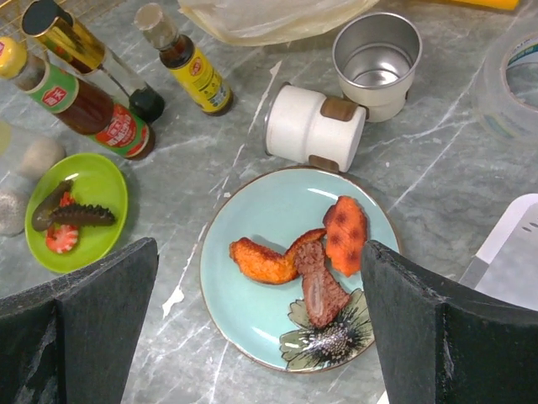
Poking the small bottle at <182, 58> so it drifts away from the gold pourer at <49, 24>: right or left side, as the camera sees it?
left

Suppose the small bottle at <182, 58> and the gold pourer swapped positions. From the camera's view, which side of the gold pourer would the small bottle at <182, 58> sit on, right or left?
left

